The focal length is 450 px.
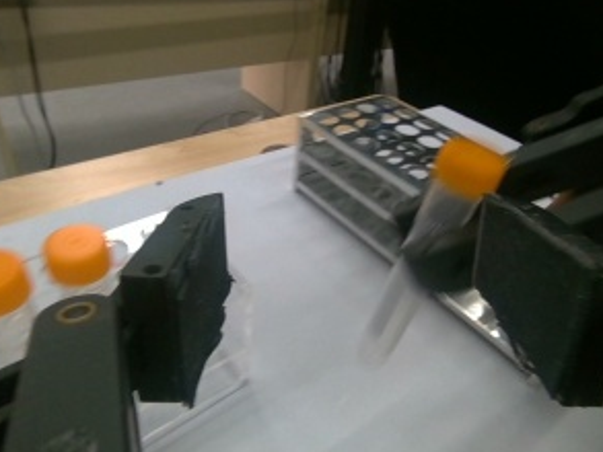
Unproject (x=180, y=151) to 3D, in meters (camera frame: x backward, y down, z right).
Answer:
(-0.486, -0.082, -0.132)

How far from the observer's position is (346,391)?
9.89 inches

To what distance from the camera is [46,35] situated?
126.7 centimetres

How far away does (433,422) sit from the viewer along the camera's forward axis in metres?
0.241

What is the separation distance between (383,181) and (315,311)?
109 millimetres

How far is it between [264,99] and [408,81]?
0.896 m

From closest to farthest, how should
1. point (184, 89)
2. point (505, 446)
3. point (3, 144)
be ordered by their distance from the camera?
point (505, 446)
point (3, 144)
point (184, 89)

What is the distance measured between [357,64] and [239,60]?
445 mm

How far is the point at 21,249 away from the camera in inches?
12.44

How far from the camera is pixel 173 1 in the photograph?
1399 millimetres

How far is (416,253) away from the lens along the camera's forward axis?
0.152m

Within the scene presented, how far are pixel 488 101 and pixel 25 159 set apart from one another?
1.575 m

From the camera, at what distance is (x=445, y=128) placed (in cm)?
36.4

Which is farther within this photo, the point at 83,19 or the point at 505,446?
the point at 83,19

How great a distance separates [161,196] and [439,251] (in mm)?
289

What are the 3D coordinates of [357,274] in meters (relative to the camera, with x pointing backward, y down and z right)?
(-0.327, 0.035, 0.041)

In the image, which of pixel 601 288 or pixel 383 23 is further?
pixel 383 23

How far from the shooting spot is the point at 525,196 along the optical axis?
17.2 cm

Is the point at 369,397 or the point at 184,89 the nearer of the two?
the point at 369,397

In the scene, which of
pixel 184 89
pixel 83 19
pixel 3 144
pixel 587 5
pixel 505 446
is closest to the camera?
pixel 505 446

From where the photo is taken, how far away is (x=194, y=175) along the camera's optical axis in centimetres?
41.2

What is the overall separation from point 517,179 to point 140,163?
38.4 cm

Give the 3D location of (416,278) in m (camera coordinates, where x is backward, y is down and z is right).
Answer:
(-0.158, 0.019, 0.041)
